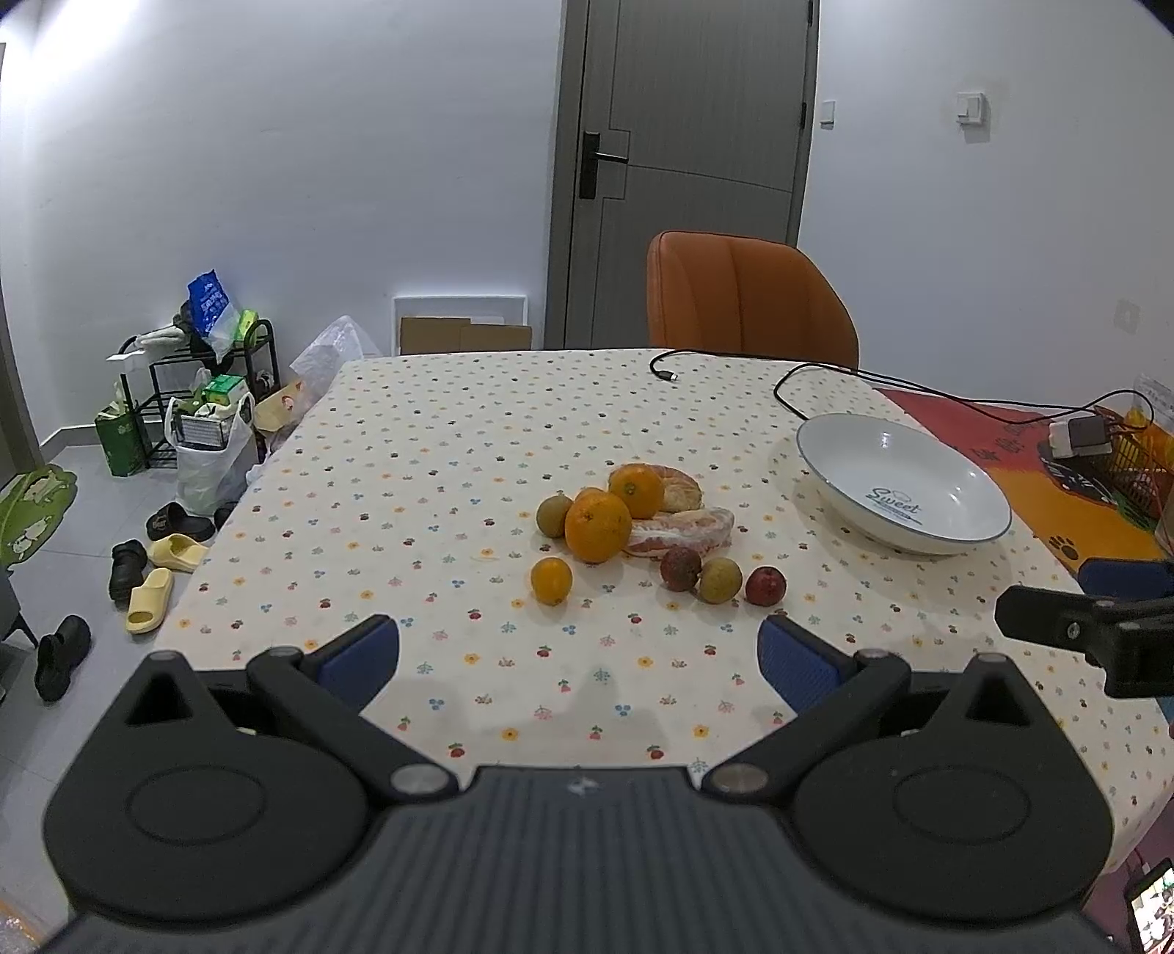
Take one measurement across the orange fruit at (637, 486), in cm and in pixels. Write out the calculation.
Real size ≈ 4.0 cm
Opposite edges: (620, 467), (659, 510)
Apparent size = √((659 − 620)² + (510 − 467)²) = 58 px
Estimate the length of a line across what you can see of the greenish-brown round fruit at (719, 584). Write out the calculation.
Real size ≈ 2.8 cm
Opposite edges: (715, 603), (726, 558)
Apparent size = √((726 − 715)² + (603 − 558)²) = 46 px
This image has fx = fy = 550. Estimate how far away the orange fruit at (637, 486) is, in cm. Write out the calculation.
Distance = focal length × real size ÷ apparent size = 550 × 4.0 ÷ 58 = 37.9 cm
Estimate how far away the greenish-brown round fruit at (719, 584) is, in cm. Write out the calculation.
Distance = focal length × real size ÷ apparent size = 550 × 2.8 ÷ 46 = 33.5 cm
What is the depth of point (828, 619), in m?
0.30
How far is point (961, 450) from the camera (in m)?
0.56
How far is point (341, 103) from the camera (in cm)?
133.7
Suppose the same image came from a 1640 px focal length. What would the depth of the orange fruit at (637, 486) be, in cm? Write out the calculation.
Distance = focal length × real size ÷ apparent size = 1640 × 4.0 ÷ 58 = 113.1 cm
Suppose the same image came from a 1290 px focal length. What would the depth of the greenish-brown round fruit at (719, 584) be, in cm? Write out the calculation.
Distance = focal length × real size ÷ apparent size = 1290 × 2.8 ÷ 46 = 78.5 cm
